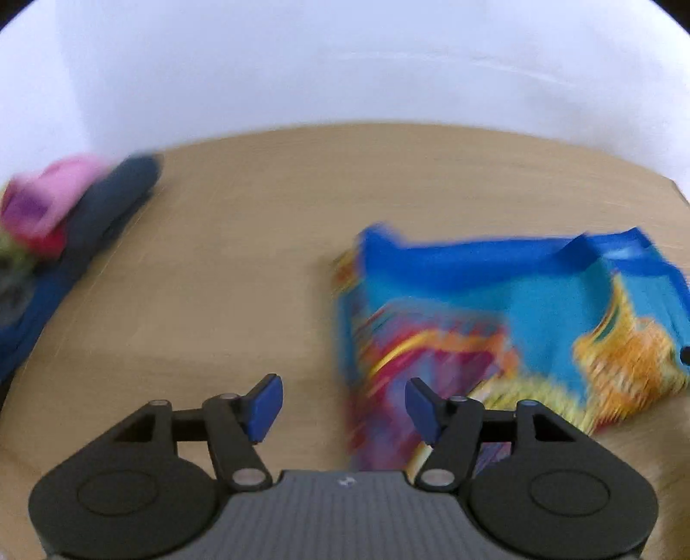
<question>Length of the straight line joining the spot at (275, 52) and the spot at (384, 65)?
A: 0.879m
B: 0.438m
C: 0.109m
D: 0.218m</question>
<answer>D</answer>
<question>How far is it from the spot at (615, 366) over to the spot at (232, 285)?
A: 0.587m
B: 0.924m
C: 0.237m
D: 0.373m</question>
<answer>D</answer>
<question>Which one is less deep in the scene, the spot at (384, 65) or the spot at (360, 412)?
A: the spot at (384, 65)
B: the spot at (360, 412)</question>
<answer>B</answer>
<question>Now find how far the spot at (360, 412) is from the spot at (492, 88).
A: 1.338m
B: 2.608m
C: 0.687m</question>
<answer>C</answer>
<question>Estimate the distance from the camera to the spot at (613, 347).
A: 0.214m
B: 0.152m
C: 0.107m</question>
<answer>A</answer>
<question>Estimate the camera's range to the spot at (615, 366).
A: 0.205m
B: 0.046m
C: 0.097m</question>
<answer>A</answer>
